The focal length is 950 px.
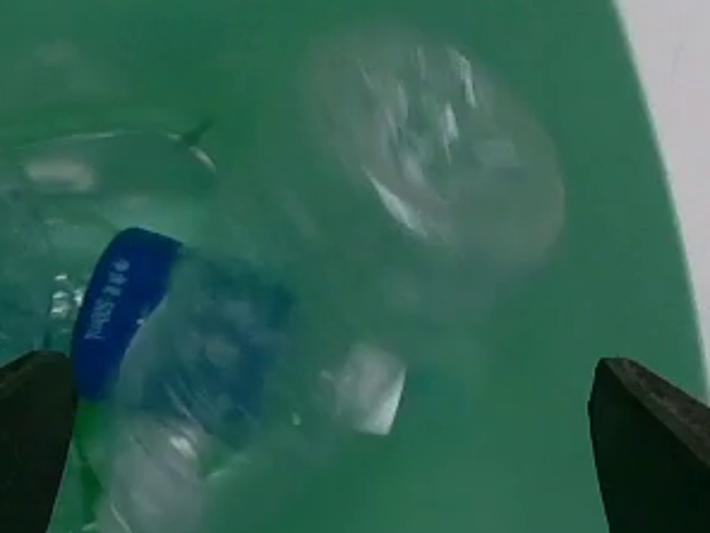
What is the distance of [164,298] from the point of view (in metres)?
0.319

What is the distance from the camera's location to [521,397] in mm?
282

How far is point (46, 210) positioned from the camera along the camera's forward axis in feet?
1.166

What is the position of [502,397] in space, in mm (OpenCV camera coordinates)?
(45, 40, 289)

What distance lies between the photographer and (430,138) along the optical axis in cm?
27.3

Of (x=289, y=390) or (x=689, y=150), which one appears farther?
(x=689, y=150)

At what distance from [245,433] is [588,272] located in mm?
136

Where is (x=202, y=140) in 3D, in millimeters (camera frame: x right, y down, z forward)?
(-60, -50, 375)

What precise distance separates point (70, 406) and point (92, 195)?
0.735 feet

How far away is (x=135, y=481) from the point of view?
1.065ft

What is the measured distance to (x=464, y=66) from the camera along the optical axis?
25.4cm

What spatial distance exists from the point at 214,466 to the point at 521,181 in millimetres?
148

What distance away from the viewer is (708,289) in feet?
1.912

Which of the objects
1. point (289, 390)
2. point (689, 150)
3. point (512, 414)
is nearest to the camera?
point (512, 414)

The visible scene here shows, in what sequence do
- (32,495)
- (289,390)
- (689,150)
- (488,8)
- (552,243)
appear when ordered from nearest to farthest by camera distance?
(32,495) < (488,8) < (552,243) < (289,390) < (689,150)

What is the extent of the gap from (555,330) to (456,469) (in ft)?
0.204

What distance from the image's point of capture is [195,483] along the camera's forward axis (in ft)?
1.065

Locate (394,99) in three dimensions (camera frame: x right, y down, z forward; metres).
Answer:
(0.012, -0.048, 0.274)

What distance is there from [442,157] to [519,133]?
28 mm

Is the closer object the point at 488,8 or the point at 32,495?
the point at 32,495

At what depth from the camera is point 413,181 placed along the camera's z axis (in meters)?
0.282

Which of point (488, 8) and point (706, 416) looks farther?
point (488, 8)

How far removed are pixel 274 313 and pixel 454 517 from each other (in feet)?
0.299
